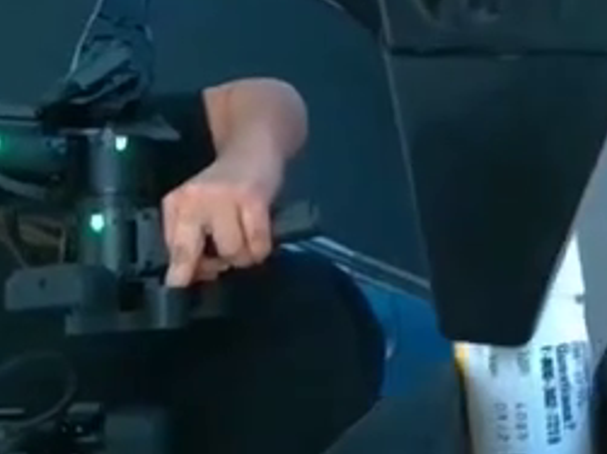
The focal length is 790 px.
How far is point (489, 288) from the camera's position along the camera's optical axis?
8.6cm

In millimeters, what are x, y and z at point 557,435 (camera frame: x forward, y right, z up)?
(91, 31, -25)

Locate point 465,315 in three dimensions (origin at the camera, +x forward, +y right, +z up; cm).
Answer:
(8.8, 1.9, -1.0)

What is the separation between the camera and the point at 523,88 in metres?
0.075

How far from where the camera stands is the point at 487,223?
0.270 feet

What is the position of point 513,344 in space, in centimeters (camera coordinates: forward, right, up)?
(8.9, 2.5, -1.4)

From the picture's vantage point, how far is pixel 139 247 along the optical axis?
0.488 meters

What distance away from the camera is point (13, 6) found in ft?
6.752

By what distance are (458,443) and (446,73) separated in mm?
42

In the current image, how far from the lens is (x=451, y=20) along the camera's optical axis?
0.246ft

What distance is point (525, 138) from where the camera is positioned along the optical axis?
7.7 centimetres

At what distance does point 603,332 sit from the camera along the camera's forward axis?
0.570 meters

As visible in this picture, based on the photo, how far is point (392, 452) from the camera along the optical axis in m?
0.074

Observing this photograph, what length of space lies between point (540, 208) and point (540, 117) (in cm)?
1.0
